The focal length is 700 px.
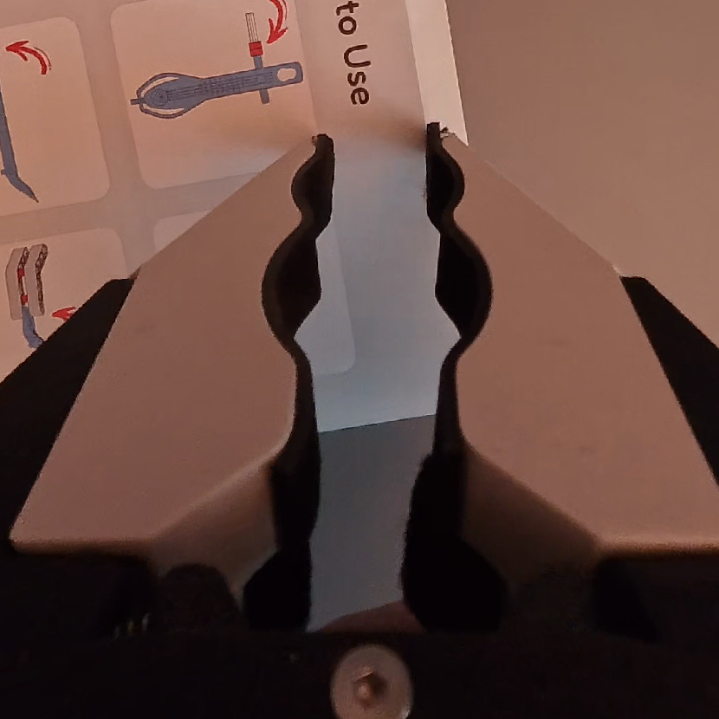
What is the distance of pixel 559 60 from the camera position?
14.4 centimetres

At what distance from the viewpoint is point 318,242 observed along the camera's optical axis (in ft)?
0.518

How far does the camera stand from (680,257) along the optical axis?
15.5 centimetres

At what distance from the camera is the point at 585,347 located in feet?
0.276

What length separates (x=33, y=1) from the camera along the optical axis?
14.6 centimetres

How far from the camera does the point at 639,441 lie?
2.94 inches

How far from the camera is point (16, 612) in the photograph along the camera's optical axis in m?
0.064

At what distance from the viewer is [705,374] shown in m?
0.081

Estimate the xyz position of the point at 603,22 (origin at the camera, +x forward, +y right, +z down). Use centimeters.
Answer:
(14.0, 5.5, -7.5)

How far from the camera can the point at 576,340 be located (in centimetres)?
8.5
